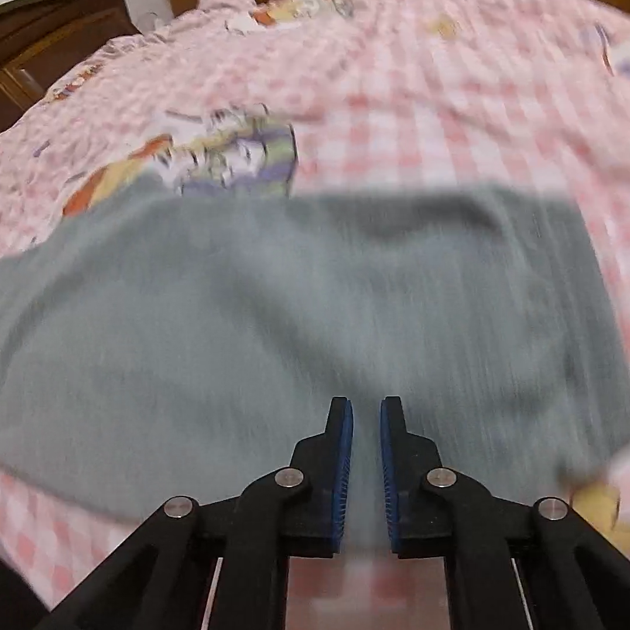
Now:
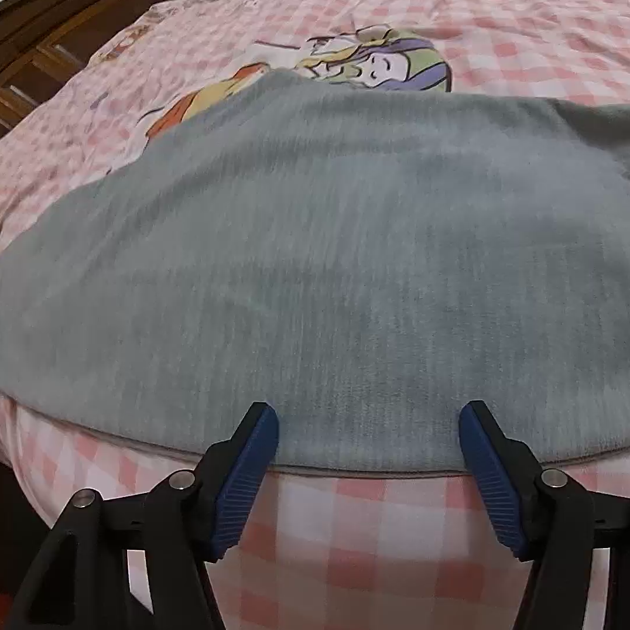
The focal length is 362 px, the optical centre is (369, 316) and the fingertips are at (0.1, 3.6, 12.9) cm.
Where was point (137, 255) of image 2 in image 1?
[33, 338]
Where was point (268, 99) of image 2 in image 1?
[132, 204]
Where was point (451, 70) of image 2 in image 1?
[298, 162]
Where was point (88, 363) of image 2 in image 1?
[7, 420]
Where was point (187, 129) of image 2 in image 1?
[78, 221]
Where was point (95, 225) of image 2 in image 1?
[12, 302]
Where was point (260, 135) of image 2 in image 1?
[118, 242]
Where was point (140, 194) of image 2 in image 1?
[40, 285]
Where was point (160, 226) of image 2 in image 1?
[46, 317]
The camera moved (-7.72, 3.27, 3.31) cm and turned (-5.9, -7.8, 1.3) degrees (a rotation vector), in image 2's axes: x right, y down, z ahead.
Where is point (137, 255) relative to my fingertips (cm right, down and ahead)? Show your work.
Match in image 1: (33, 338)
Lens distortion: too large to triangulate
Estimated depth ≈ 15.5 cm
Right of the camera ≈ -11.9 cm
Down from the camera ≈ -3.1 cm
From the fingertips = (right, down, depth) - fingertips = (-11.9, -3.1, 15.5) - (0.1, 3.6, 12.9) = (-12.0, -6.7, 2.6) cm
Between the fingers? no
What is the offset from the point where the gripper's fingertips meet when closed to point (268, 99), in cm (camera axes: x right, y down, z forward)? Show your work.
Match in image 1: (132, 204)
Lens distortion: too large to triangulate
Estimated depth ≈ 17.9 cm
Right of the camera ≈ -6.0 cm
Down from the camera ≈ -12.8 cm
From the fingertips = (right, down, depth) - fingertips = (-6.0, -12.8, 17.9) - (0.1, 3.6, 12.9) = (-6.1, -16.4, 5.0) cm
Between the fingers? no
